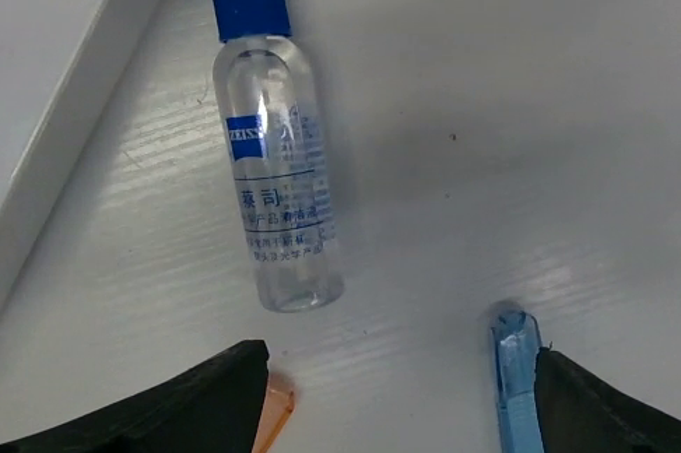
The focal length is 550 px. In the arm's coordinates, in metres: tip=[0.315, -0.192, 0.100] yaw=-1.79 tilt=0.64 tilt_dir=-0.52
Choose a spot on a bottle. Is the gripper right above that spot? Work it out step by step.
Bottle: at (262, 73)
Going straight down, the gripper lands at: (364, 284)
Error right in the image: about -0.032 m
Error up in the image: about 0.077 m
Image right, in the arm's axes = (cos(yaw), sin(yaw)) = (cos(-1.79), sin(-1.79)) = (-0.217, -0.976)
Image up, in the arm's axes = (-sin(yaw), cos(yaw)) = (0.976, -0.217)
Move = error right * image right + error up * image up = -0.032 * (-0.217, -0.976) + 0.077 * (0.976, -0.217) = (0.082, 0.015) m
New position = tip + move = (0.315, -0.192) + (0.082, 0.015) = (0.397, -0.177) m
Length of the move = sqrt(0.082^2 + 0.015^2) = 0.083 m
Lined up (within 0.02 m)? 0.083 >= 0.02, so no
